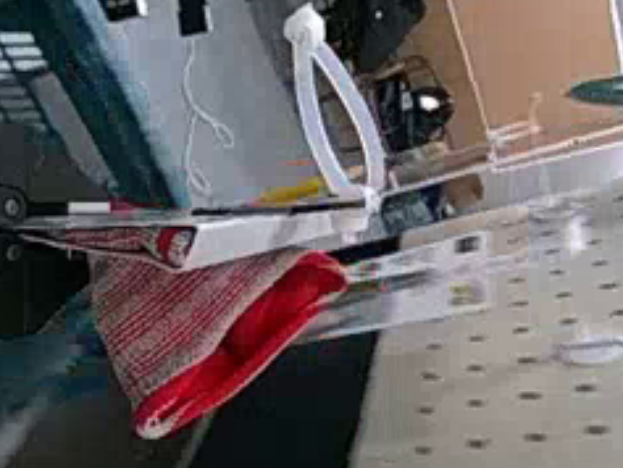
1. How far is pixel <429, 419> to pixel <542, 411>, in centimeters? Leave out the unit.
6.1
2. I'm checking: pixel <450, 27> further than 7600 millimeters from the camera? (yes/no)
No
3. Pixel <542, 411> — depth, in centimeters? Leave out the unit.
29.2
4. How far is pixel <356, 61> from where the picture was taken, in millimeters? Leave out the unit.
2746
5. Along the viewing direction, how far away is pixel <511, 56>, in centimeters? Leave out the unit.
315.5
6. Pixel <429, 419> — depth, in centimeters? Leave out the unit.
31.9
